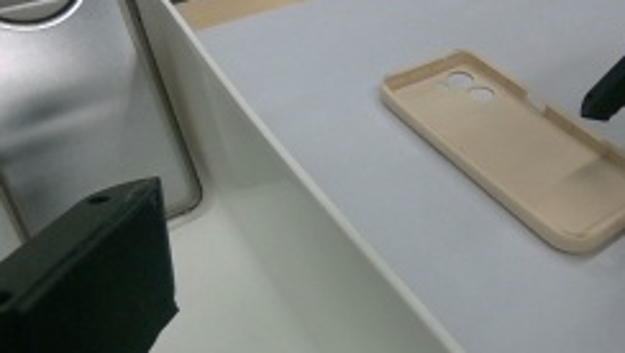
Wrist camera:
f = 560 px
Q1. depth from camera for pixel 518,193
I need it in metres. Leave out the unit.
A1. 0.295

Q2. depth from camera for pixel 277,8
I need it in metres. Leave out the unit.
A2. 0.461

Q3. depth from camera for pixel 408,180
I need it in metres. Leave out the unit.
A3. 0.307

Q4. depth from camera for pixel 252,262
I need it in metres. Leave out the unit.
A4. 0.261

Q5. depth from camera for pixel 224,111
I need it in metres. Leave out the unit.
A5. 0.225

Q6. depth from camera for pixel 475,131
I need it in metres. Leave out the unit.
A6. 0.335

